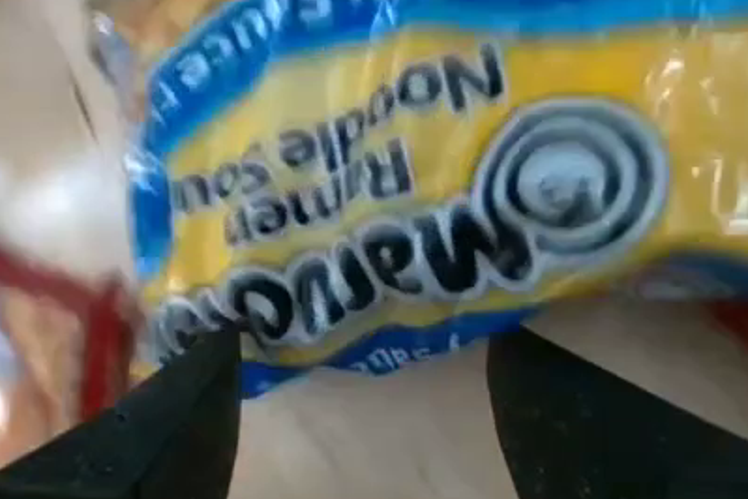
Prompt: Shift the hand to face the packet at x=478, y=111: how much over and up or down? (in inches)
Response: right: 0.6 inches, up: 1.7 inches

